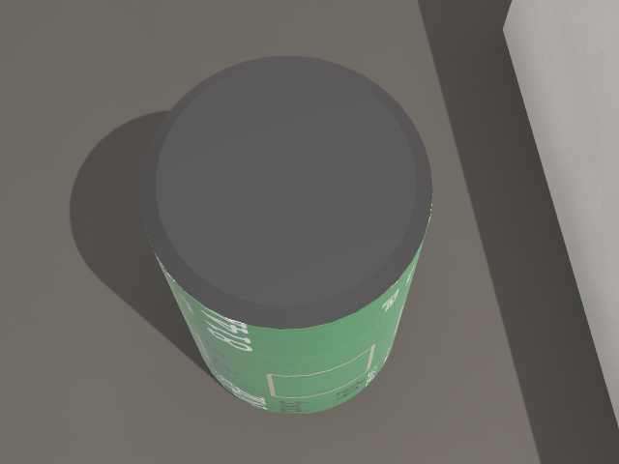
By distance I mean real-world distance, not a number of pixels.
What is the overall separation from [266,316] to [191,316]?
3.7 centimetres

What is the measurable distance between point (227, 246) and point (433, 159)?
0.15 m

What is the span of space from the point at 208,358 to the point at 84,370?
0.06 metres

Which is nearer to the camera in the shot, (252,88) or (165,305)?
(252,88)

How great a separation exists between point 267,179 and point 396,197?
0.095 ft

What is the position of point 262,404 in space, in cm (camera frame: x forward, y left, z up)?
(33.5, 1.4, -5.3)

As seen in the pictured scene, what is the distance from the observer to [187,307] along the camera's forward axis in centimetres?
26.1

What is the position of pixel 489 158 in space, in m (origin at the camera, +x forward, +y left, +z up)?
(0.377, -0.062, 0.025)

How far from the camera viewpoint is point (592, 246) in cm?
33.8

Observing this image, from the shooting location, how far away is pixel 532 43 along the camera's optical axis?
1.181ft

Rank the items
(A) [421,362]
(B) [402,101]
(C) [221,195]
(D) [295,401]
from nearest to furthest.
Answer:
(C) [221,195] < (D) [295,401] < (A) [421,362] < (B) [402,101]

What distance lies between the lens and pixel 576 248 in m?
0.35

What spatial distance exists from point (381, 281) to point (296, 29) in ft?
0.58

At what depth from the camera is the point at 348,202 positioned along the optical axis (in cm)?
24.1

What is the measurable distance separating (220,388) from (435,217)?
92 mm

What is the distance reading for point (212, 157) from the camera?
0.24 m

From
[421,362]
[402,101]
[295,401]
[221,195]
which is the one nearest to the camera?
[221,195]

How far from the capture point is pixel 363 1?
0.40 meters

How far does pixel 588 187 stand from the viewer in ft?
1.08

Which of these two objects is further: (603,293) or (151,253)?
(151,253)

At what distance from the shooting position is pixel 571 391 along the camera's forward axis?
35.0 centimetres

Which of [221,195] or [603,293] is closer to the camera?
[221,195]

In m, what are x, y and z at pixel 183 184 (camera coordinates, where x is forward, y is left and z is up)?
(0.243, 0.028, 0.011)
